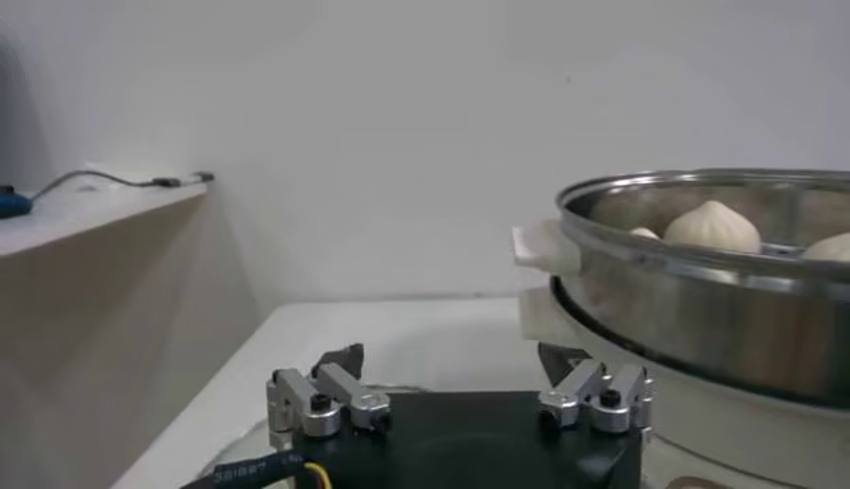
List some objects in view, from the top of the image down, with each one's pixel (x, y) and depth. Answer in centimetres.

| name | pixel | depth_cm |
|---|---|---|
| blue plastic object | [12, 203] | 45.4 |
| metal steamer pot | [776, 322] | 20.6 |

